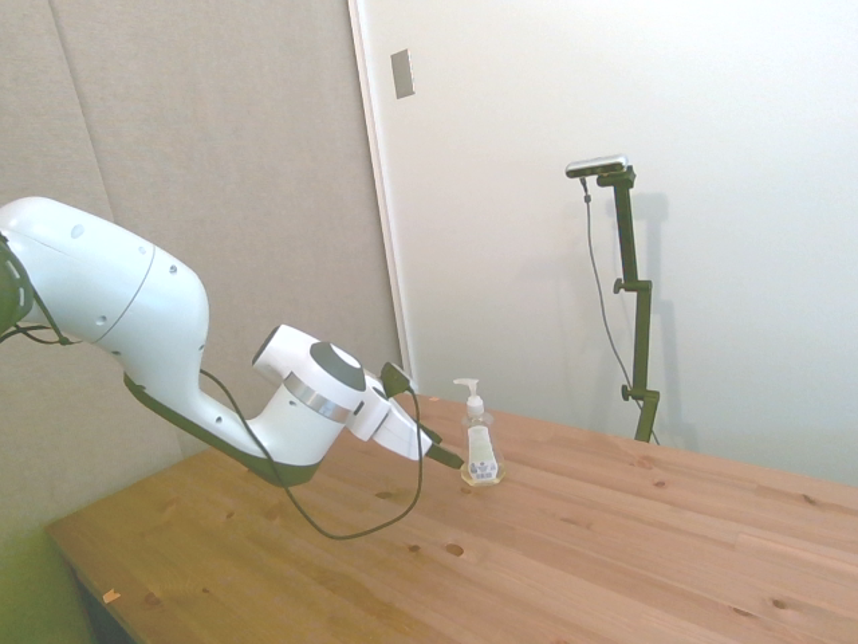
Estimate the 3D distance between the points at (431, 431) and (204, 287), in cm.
48.1
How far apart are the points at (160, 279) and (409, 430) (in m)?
0.374
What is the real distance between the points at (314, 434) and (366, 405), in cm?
10.8
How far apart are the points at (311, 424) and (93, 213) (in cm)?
31.4
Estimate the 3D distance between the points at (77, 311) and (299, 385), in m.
0.253
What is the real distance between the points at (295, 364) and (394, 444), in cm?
17.7
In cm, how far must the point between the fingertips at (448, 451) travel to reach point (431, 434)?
4.6
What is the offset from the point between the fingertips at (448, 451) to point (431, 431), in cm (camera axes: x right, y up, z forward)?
-2.8, 2.7, 2.6
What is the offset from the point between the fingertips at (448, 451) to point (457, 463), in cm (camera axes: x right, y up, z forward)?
1.3, -0.7, -4.6
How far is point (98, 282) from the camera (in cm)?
44.4
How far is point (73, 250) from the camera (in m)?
0.432
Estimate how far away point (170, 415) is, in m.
0.545
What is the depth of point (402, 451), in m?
0.728
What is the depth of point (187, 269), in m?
0.521
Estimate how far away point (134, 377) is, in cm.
52.1
